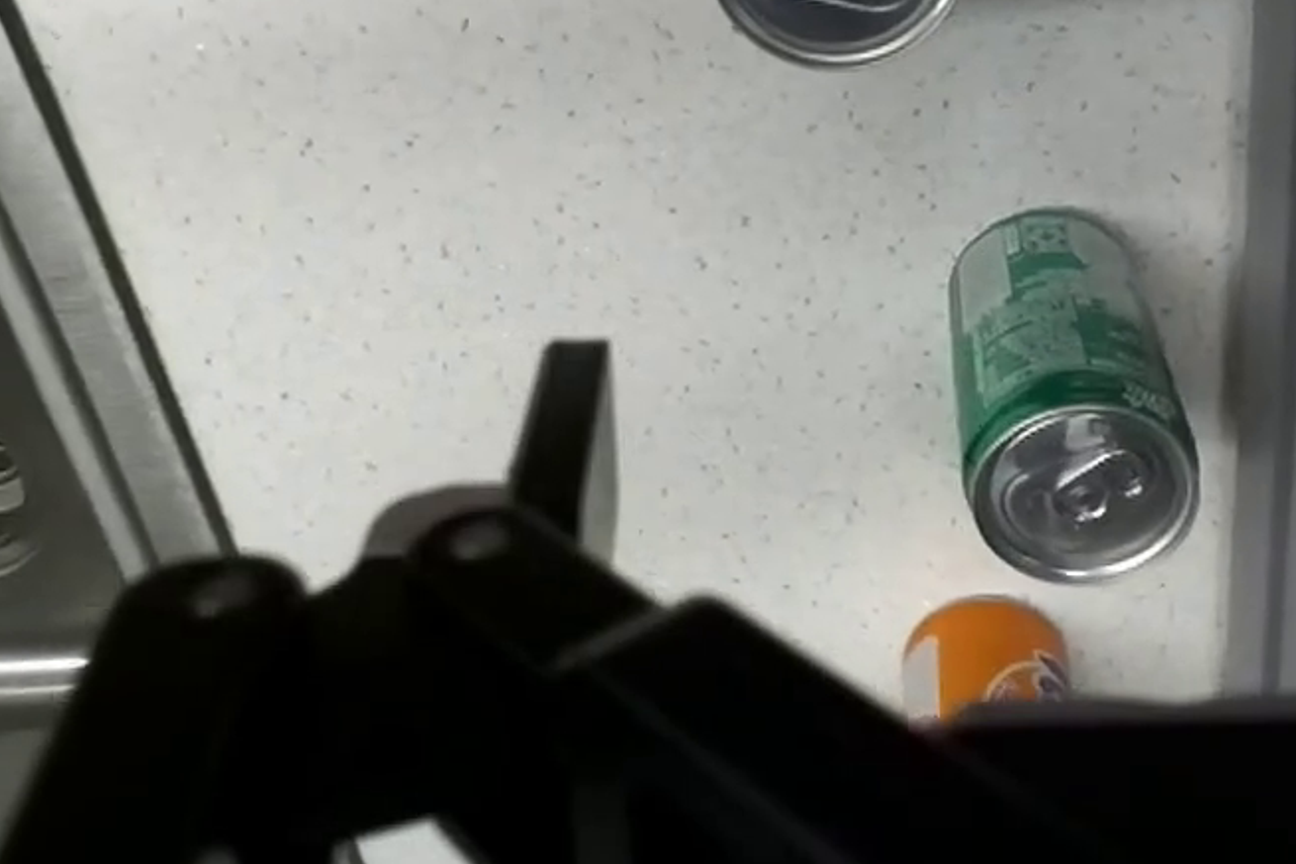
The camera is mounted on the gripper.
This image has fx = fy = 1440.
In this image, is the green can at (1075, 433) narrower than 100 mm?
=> yes
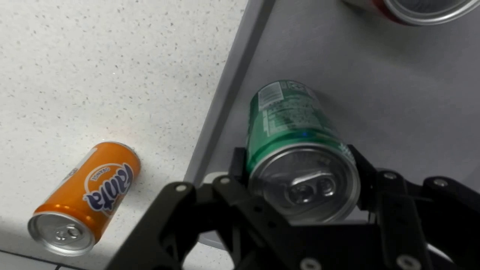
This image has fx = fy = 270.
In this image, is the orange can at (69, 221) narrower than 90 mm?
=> yes
